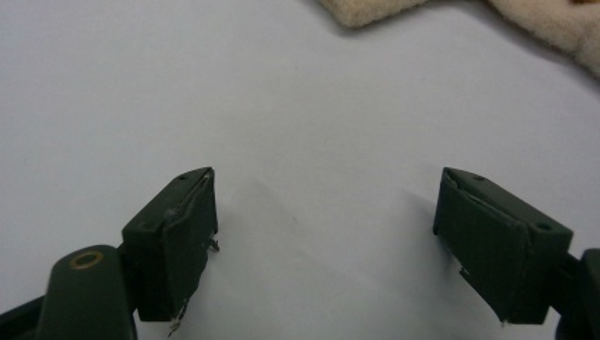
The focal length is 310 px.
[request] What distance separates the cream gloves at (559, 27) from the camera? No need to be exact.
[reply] 14 cm
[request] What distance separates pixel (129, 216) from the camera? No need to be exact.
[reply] 11 cm
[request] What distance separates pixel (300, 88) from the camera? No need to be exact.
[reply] 13 cm
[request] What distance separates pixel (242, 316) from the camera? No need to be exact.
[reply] 9 cm
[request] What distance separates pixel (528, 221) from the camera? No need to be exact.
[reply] 6 cm
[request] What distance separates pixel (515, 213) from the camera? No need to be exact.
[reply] 7 cm
